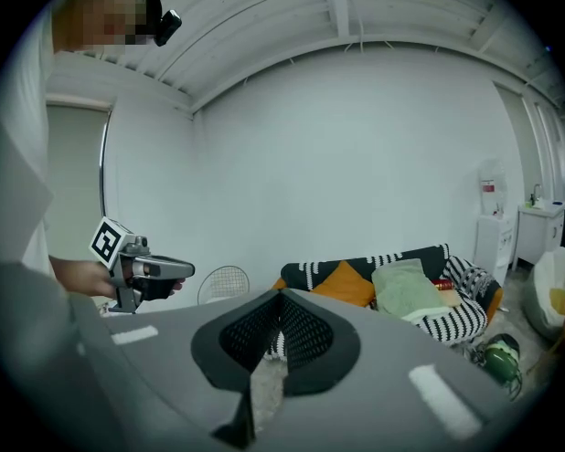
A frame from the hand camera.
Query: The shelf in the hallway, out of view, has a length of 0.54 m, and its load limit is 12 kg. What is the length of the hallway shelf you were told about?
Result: 0.54 m.
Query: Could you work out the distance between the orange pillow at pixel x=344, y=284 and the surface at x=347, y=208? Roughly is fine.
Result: 64 cm
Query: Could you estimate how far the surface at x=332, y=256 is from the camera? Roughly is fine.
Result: 127 cm
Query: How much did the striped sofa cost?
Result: I can't tell its price.
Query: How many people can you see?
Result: One person.
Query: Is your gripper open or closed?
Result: It looks closed.
